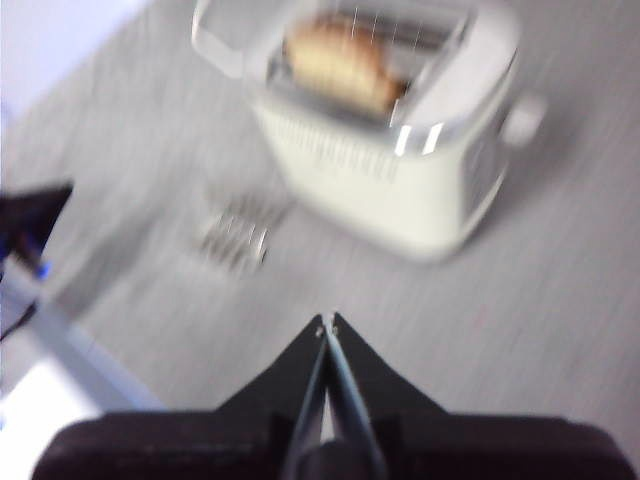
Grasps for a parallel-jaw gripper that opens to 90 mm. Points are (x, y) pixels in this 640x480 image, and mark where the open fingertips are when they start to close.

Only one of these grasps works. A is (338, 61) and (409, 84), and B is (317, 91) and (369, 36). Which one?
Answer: B

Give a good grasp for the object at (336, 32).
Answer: [[307, 85], [407, 52]]

